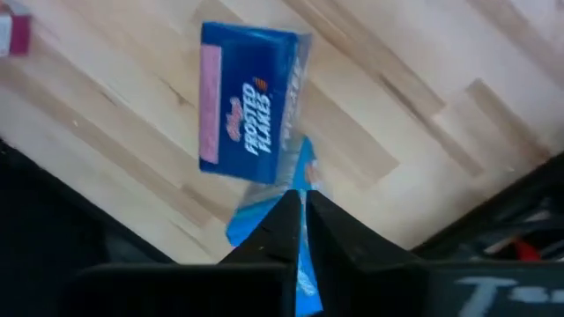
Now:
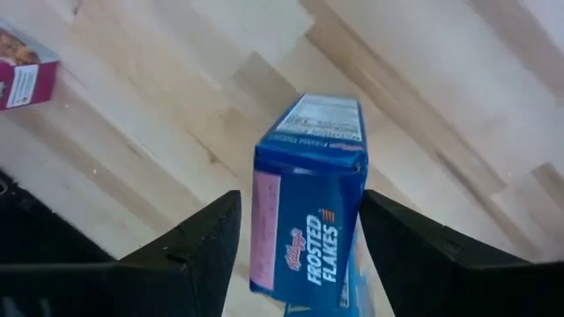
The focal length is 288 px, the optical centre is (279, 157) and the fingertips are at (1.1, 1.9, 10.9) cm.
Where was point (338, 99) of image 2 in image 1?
[286, 29]
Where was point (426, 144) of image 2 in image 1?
[370, 70]
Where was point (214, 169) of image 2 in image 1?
[183, 111]
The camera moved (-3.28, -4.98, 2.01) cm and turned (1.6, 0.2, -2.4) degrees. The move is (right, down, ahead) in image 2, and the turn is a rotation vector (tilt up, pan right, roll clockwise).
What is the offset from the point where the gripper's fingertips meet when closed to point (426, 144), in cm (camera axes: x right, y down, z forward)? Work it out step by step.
Same point in image 1: (370, 70)
Lens distortion: small
Without the rotation = (370, 70) rotated by (-1.6, -0.2, 2.4) degrees = (372, 83)
Shift in y = 83 - 144 = -61 px
Pixels from centre = 83 - 157 = -74 px
Depth = (focal length * move down - pixels from centre * move ahead) / shift = (288 * (-4.98) - (-74) * 2.01) / (-61) = (-1434.24 - (-148.74)) / (-61) = -1285.5 / (-61) = 21.1 cm
Right of the camera = (x - centre x) * depth / focal length = (426 - 279) * 21.1 / 288 = 10.8 cm
Down from the camera = (y - centre y) * depth / focal length = (144 - 157) * 21.1 / 288 = -1.0 cm
From the fingertips = (right, down, depth) - fingertips = (10.8, -1.0, 21.1) - (1.1, 1.9, 10.9) = (9.7, -2.9, 10.2) cm
Would closing now pinch that exact spot? no
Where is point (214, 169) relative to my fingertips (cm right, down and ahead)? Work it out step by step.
Same point in image 1: (183, 111)
Lens distortion: small
Without the rotation = (183, 111) rotated by (-1.6, -0.2, 2.4) degrees = (184, 115)
Shift in y = 115 - 169 = -54 px
Pixels from centre = 115 - 157 = -42 px
Depth = (focal length * move down - pixels from centre * move ahead) / shift = (288 * (-4.98) - (-42) * 2.01) / (-54) = (-1434.24 - (-84.42)) / (-54) = -1349.82 / (-54) = 25.0 cm
Right of the camera = (x - centre x) * depth / focal length = (214 - 279) * 25.0 / 288 = -5.6 cm
Down from the camera = (y - centre y) * depth / focal length = (169 - 157) * 25.0 / 288 = 1.0 cm
From the fingertips = (right, down, depth) - fingertips = (-5.6, 1.0, 25.0) - (1.1, 1.9, 10.9) = (-6.7, -0.9, 14.1) cm
Would closing now pinch that exact spot? no
